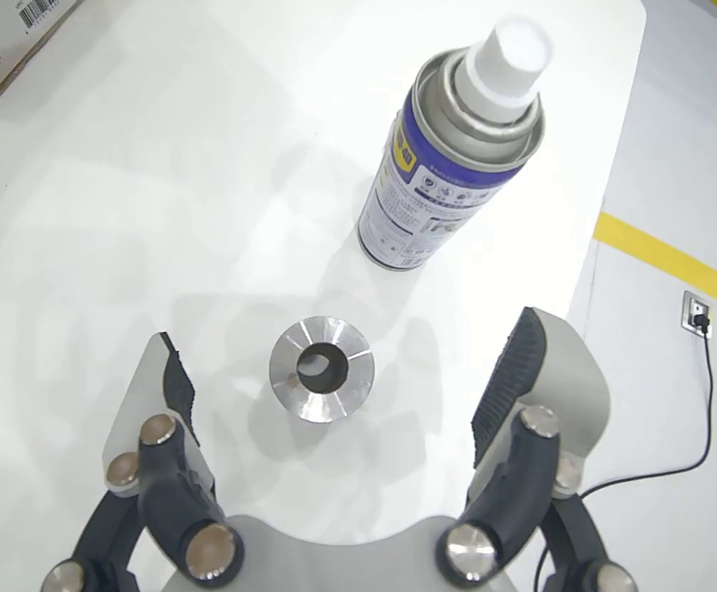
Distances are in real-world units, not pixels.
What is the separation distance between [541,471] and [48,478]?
20.4 cm

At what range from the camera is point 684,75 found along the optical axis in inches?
49.66

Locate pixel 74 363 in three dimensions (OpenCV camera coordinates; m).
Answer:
(-0.138, 0.034, 0.165)

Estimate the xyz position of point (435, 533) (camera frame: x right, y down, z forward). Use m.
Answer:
(0.014, 0.044, 0.063)

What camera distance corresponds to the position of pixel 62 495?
0.152 meters

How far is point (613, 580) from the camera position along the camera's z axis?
0.063 m

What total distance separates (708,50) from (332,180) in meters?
2.102

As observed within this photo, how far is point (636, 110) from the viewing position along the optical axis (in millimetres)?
1163

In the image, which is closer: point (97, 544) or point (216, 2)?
point (97, 544)

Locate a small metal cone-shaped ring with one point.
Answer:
[321, 366]

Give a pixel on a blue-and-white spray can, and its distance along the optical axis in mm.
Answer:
(454, 162), 104 mm

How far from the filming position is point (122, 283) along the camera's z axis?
0.177 m

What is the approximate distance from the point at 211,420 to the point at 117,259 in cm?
9.6

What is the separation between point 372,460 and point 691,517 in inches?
45.04

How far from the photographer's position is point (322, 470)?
17.0 cm

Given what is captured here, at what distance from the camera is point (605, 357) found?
91.5 cm

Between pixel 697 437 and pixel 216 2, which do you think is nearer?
pixel 216 2

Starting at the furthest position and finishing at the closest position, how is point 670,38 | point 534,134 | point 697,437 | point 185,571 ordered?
point 670,38 → point 697,437 → point 534,134 → point 185,571

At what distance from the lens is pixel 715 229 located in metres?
1.104
